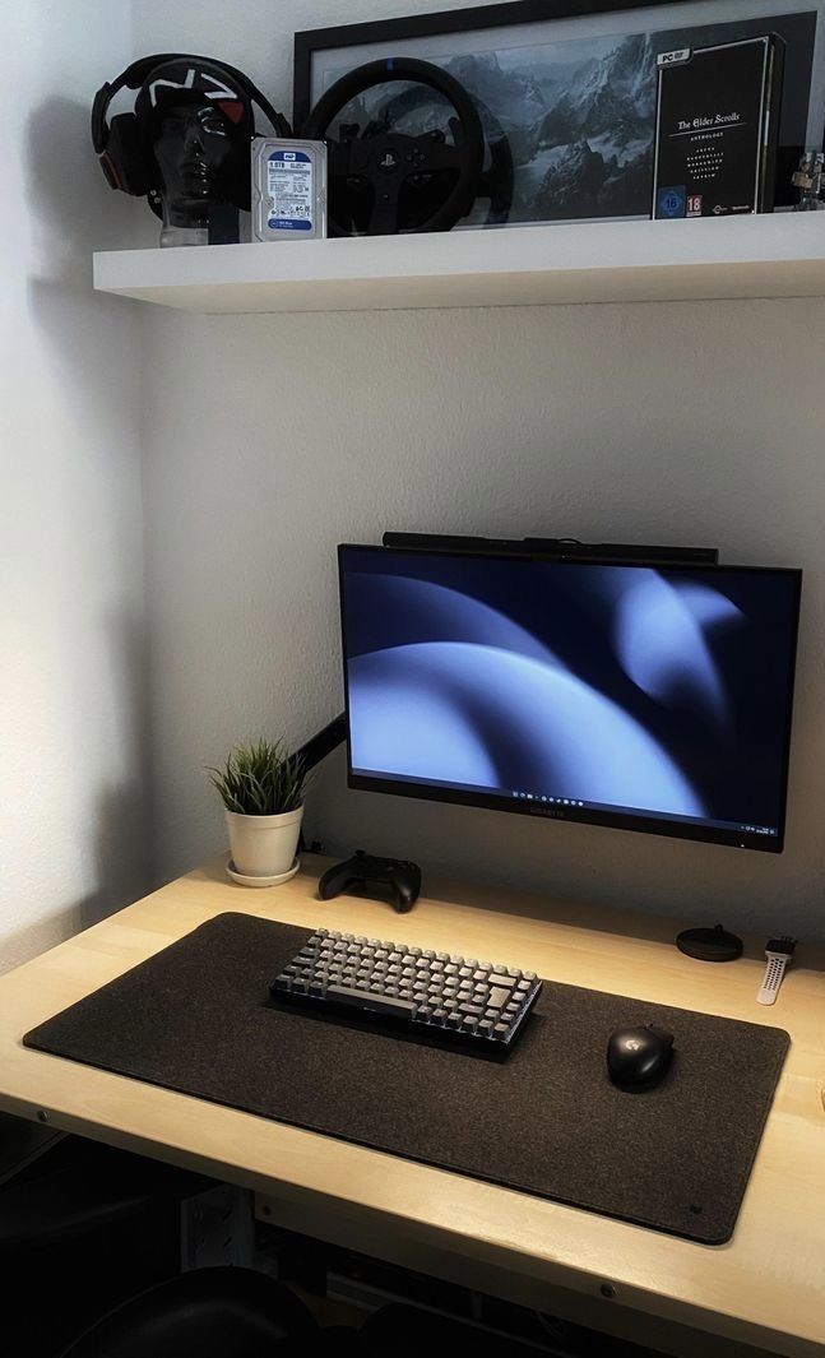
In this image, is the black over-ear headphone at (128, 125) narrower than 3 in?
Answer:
no
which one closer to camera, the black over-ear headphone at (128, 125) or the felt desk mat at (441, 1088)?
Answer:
That would be the felt desk mat.
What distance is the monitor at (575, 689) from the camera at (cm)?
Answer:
That's 230.6 cm.
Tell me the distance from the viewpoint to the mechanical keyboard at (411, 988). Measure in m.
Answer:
2.122 m from the camera.
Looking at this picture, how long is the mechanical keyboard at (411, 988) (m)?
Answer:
Estimated 0.282 m.
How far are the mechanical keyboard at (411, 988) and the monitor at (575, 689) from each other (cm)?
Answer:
Roughly 44.0 cm.
